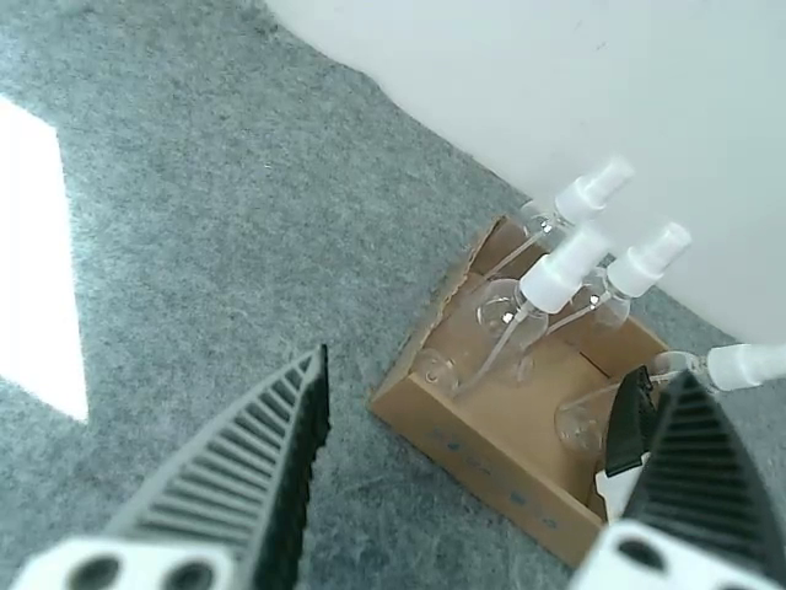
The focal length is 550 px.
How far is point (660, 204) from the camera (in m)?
0.486
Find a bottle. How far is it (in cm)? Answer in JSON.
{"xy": [484, 338], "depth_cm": 30.3}
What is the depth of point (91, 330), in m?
0.283
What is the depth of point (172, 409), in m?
0.281
